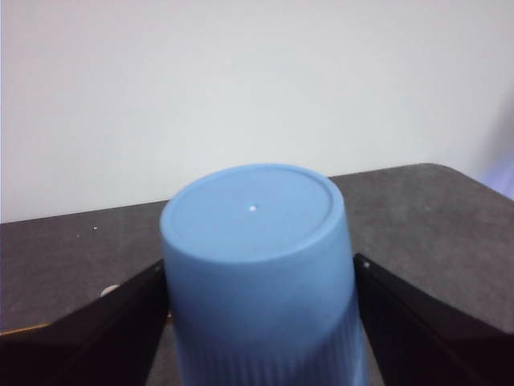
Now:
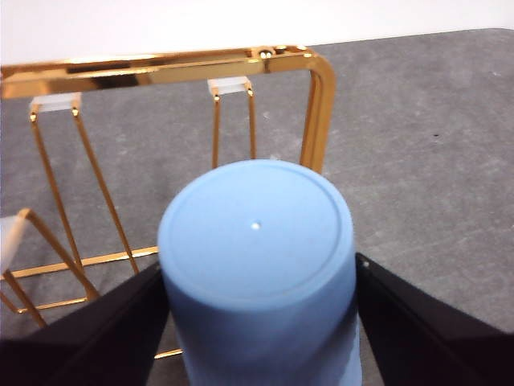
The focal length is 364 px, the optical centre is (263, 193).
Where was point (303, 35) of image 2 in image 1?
hidden
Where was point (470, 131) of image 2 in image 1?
[407, 265]
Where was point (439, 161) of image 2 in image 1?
hidden
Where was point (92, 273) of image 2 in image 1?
out of view
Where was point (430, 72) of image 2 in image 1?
[375, 209]
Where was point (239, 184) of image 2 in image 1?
moved
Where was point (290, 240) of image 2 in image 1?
moved
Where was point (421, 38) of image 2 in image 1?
[367, 175]
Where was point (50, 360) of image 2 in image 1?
on the gripper
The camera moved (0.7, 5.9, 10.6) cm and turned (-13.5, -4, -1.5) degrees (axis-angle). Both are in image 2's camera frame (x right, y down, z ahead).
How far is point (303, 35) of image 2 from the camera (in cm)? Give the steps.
Same point in image 1: hidden, so can't triangulate
Depth by eye ≈ 59.5 cm
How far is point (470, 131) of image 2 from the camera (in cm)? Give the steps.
Same point in image 1: (407, 265)
Lens distortion: small
Without the rotation = (407, 265) rotated by (13.5, 4, 1.5) degrees = (433, 183)
Parallax in y = 183 - 131 = 52 px
Pixels from centre = 183 - 193 = -10 px
Depth = (focal length * move down - pixels from centre * move ahead) / parallax = (364 * 5.9 - (-10) * 10.6) / 52 = (2147.6 - (-106)) / 52 = 2253.6 / 52 = 43.3 cm
